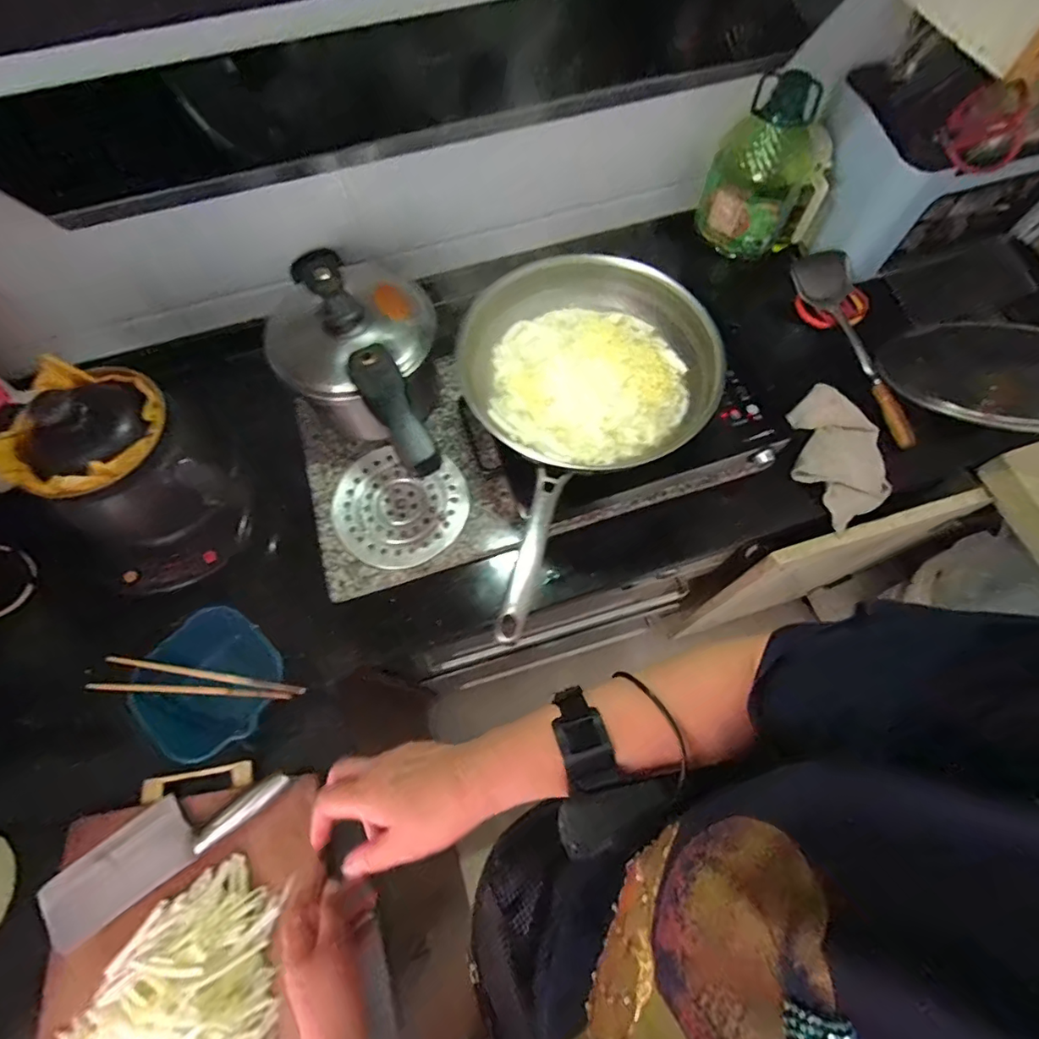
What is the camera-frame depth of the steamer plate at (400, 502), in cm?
72.8
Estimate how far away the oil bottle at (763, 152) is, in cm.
77.5
